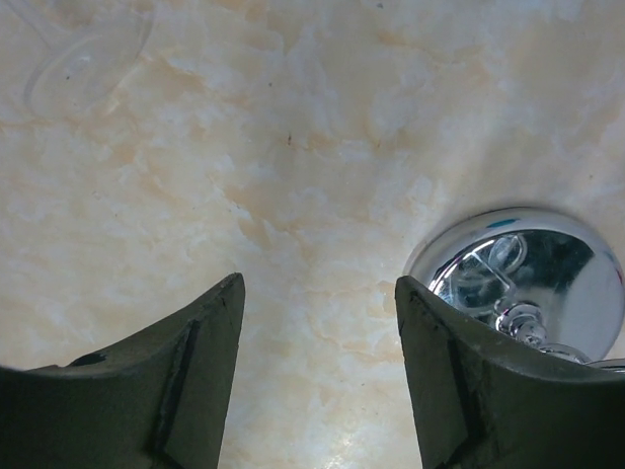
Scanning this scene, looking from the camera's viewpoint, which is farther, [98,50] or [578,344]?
[578,344]

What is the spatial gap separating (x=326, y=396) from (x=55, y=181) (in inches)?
9.76

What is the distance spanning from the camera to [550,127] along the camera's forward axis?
0.785ft

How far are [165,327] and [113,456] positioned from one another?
3.6cm

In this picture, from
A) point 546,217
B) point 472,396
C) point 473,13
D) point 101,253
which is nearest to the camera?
point 472,396

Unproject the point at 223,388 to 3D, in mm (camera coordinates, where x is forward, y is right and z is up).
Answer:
(121, -27, -47)

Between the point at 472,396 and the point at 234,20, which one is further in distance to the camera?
the point at 234,20

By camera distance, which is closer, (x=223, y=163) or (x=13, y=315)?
(x=223, y=163)

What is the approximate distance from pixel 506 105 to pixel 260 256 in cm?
18.4

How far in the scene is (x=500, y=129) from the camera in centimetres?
24.1

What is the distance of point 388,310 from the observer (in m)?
0.283

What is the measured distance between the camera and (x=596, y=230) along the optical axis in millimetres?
258

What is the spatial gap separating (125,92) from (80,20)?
45 millimetres

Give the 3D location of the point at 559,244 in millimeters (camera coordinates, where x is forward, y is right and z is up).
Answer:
(248, 158, -6)

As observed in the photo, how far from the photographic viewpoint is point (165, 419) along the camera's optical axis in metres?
0.077

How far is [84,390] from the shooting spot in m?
0.051

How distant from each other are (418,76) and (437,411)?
0.197 m

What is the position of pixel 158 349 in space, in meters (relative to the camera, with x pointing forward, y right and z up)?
(0.081, -0.032, -0.024)

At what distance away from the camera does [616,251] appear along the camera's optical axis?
26.2 centimetres

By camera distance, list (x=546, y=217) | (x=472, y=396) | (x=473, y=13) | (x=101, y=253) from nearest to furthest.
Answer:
(x=472, y=396), (x=473, y=13), (x=546, y=217), (x=101, y=253)

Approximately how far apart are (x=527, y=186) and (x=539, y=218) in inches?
0.85

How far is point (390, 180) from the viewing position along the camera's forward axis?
254mm

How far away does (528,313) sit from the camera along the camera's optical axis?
0.258 m
